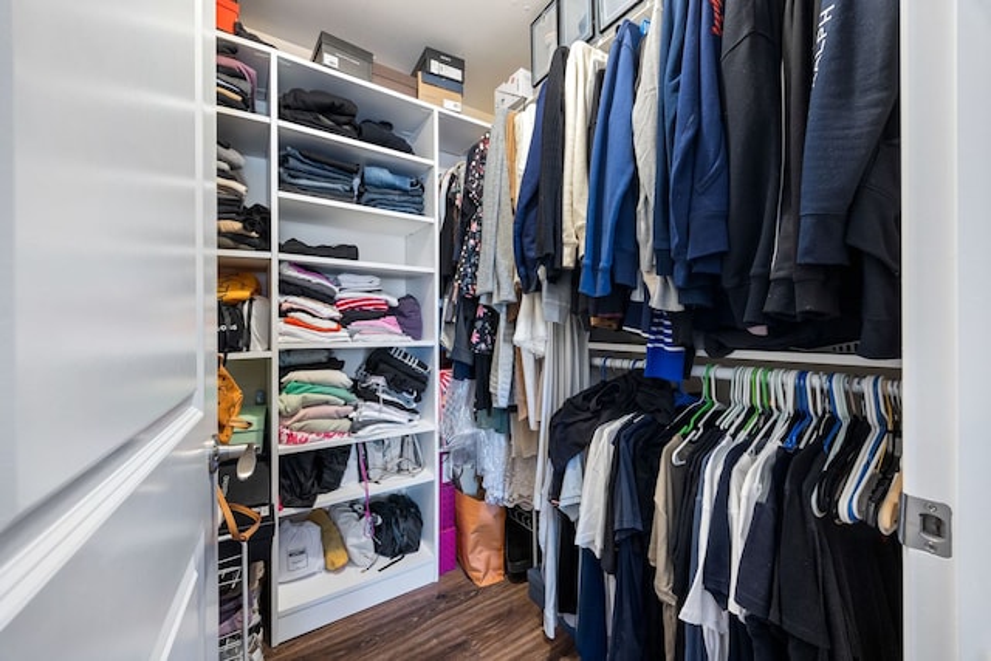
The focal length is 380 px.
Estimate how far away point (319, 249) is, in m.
1.61
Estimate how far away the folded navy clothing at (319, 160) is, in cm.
157.9
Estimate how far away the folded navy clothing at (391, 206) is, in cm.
173.5
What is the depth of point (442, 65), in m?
1.86
